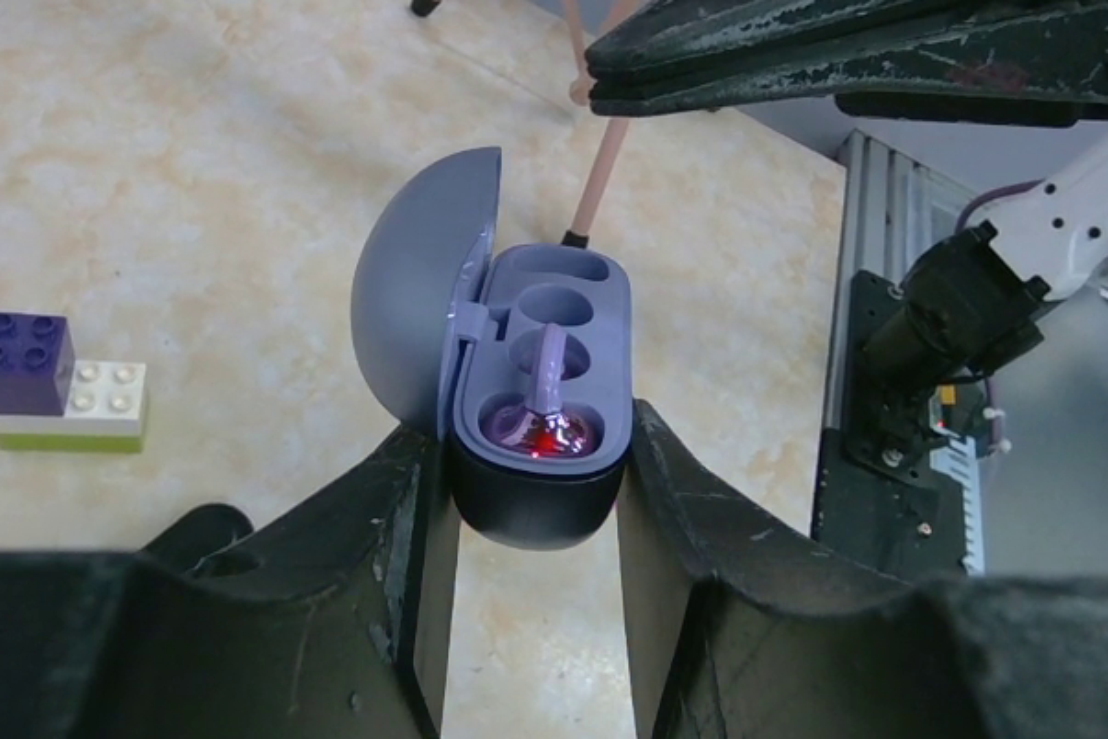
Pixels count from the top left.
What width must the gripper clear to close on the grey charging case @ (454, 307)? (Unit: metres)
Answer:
about 0.059 metres
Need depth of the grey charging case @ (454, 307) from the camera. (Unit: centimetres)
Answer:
about 12.2 centimetres
